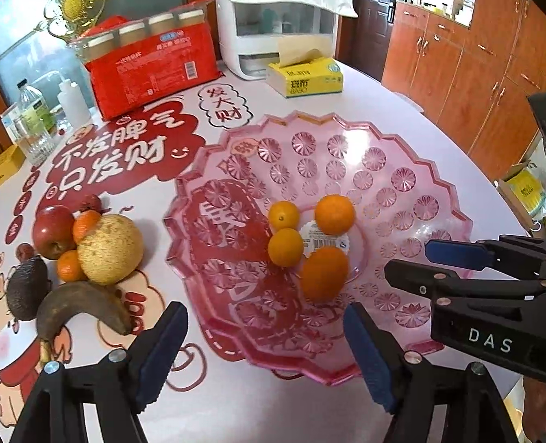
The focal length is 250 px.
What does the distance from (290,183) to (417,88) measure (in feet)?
6.412

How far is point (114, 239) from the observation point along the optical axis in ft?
0.624

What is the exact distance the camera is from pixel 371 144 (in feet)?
0.884

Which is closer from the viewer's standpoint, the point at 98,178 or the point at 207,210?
the point at 207,210

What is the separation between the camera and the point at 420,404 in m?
0.047

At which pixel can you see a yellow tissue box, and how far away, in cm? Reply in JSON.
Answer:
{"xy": [305, 78], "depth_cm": 41.7}

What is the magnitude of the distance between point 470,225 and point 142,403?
265 millimetres

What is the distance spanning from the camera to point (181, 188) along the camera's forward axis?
0.202 m

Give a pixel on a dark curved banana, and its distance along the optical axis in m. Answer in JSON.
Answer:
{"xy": [81, 305], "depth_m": 0.177}

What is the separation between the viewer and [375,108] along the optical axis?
44.2cm

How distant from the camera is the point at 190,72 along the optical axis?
1.509 feet

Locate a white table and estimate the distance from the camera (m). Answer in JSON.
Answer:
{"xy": [264, 433], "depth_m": 0.143}

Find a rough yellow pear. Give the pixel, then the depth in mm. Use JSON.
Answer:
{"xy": [110, 249], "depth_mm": 186}

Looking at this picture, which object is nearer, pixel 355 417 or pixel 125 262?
pixel 355 417

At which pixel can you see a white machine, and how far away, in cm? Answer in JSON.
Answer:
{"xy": [276, 31], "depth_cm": 42.1}

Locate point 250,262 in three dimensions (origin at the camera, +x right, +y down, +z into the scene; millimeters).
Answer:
(-20, 36, 216)

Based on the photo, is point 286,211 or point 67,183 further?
point 67,183

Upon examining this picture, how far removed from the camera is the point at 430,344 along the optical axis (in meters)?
0.124

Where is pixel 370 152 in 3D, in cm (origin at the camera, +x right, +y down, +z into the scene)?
(11.4, -8.2, 27.1)

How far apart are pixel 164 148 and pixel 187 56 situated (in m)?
0.257

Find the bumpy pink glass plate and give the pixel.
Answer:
(406, 177)

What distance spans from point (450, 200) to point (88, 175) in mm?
496

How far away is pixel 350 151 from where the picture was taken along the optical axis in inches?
10.94
